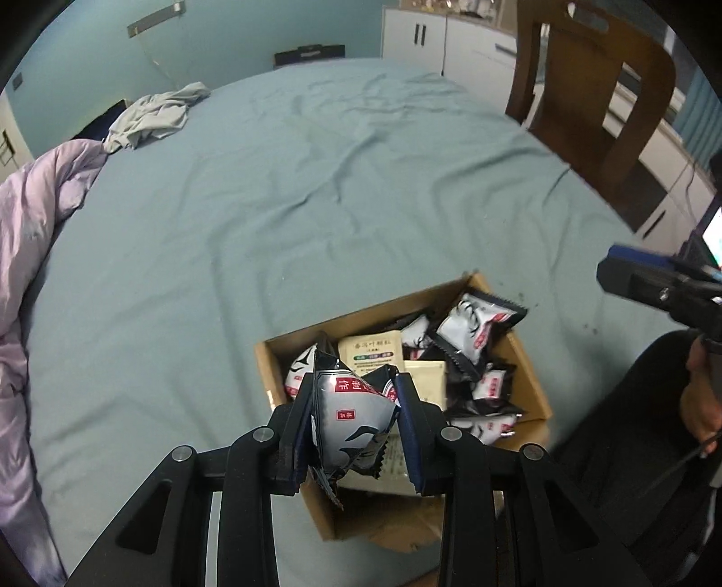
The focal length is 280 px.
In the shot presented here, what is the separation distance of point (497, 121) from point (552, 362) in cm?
55.1

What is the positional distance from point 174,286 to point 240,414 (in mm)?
164

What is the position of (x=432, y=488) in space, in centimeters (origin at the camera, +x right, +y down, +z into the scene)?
(2.1, 5.0, 6.4)

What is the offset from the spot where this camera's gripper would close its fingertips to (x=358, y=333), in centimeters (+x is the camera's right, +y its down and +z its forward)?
(0.0, -1.5, 7.9)

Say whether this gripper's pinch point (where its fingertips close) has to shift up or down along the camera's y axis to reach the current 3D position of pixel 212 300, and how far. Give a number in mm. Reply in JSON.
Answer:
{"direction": "up", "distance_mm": 42}

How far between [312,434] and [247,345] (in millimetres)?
176

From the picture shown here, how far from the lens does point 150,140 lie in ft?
1.467

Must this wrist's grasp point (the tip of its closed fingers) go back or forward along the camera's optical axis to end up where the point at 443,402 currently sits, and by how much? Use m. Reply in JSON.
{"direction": "forward", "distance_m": 0.037}

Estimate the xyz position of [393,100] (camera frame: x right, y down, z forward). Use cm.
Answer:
(7.7, -45.7, 48.5)

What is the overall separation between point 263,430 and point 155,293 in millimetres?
279

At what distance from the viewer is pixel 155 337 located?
0.772 feet

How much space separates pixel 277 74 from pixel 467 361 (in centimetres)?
91.8

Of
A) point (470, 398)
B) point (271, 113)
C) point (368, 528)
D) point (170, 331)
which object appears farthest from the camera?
point (271, 113)

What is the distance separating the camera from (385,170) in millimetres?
357

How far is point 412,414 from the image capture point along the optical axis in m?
0.087

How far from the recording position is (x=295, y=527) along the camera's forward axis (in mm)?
170

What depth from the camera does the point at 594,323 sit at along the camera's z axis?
10.30 inches

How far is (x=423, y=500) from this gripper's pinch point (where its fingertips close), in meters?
0.087

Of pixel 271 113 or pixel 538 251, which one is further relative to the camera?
pixel 271 113

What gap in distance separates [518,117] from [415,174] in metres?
0.544

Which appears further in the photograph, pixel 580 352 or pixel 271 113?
pixel 271 113

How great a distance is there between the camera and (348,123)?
0.421m

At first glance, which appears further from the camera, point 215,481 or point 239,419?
point 239,419

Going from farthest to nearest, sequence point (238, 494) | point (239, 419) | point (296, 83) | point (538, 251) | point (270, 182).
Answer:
point (296, 83)
point (270, 182)
point (538, 251)
point (239, 419)
point (238, 494)

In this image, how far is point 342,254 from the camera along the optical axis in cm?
28.9

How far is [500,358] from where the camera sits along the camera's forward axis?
0.629 feet

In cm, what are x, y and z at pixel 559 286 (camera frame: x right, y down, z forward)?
(25.4, -2.8, 28.4)
